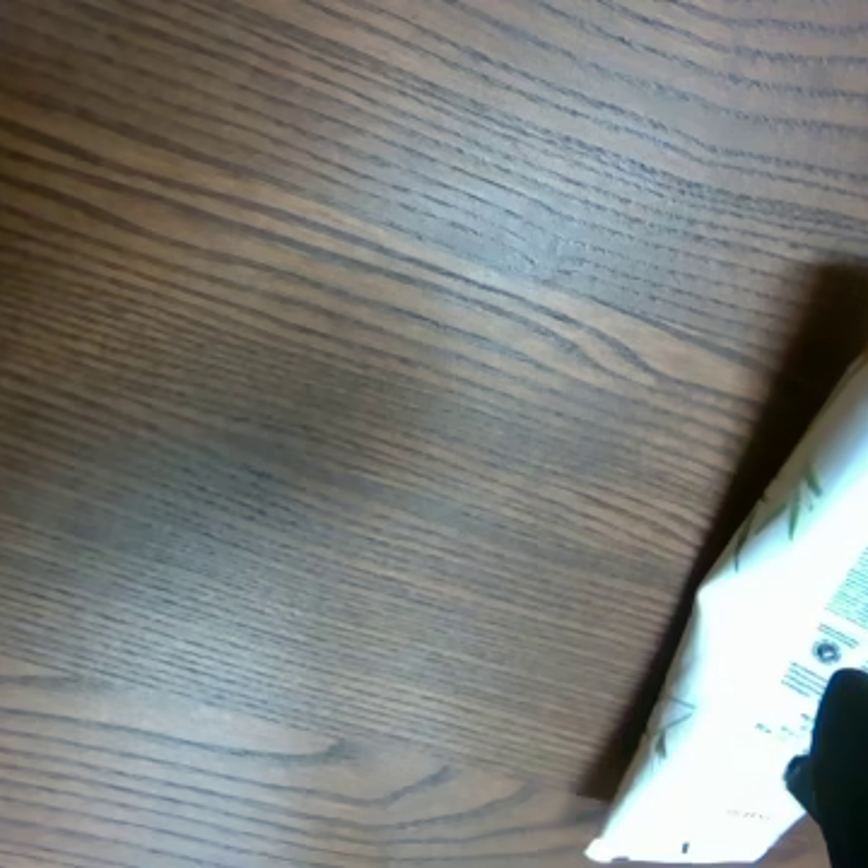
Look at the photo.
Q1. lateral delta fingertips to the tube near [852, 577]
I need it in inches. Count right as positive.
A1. 5.4

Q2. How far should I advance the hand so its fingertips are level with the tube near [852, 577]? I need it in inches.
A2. 4.6

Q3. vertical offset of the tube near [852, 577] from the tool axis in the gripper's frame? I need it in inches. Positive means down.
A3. 2.6

